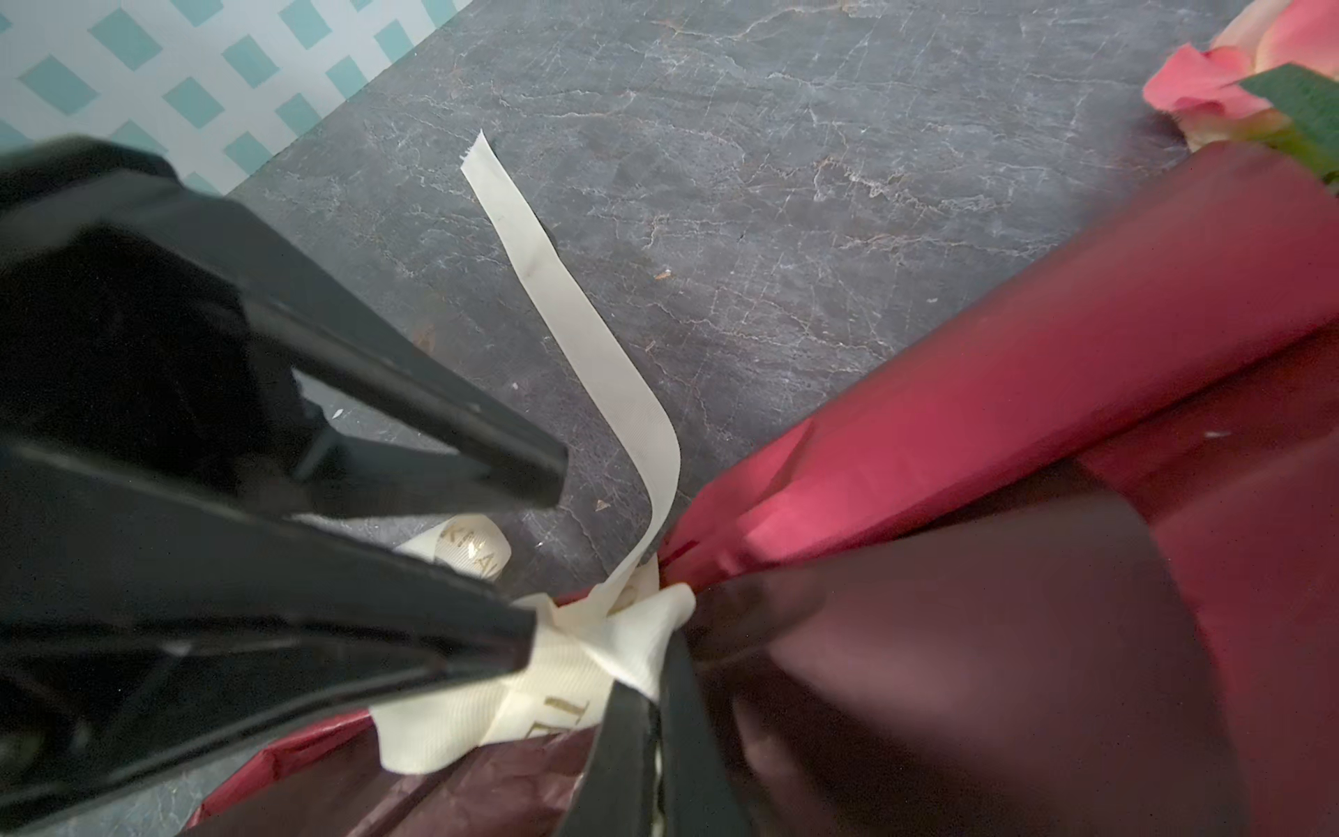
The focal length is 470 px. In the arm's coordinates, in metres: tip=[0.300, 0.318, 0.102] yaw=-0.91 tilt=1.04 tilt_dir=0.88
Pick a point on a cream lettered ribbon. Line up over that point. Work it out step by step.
Cream lettered ribbon: pixel (630, 632)
Going straight down, the gripper lands at: (740, 680)
Error right in the image ≈ -0.002 m
Error up in the image ≈ 0.005 m
Image right, in the arm's axes = (cos(yaw), sin(yaw)) = (cos(-0.91), sin(-0.91)) = (0.614, -0.790)
Image up, in the arm's axes = (-sin(yaw), cos(yaw)) = (0.790, 0.614)
Move = error right × image right + error up × image up = -0.002 × (0.614, -0.790) + 0.005 × (0.790, 0.614) = (0.003, 0.005) m
New position = tip + move = (0.300, 0.318) + (0.003, 0.005) = (0.303, 0.323) m
Length of the move = √(0.003² + 0.005²) = 0.006 m
Lined up already (within 0.02 m)? 0.006 < 0.02, so yes
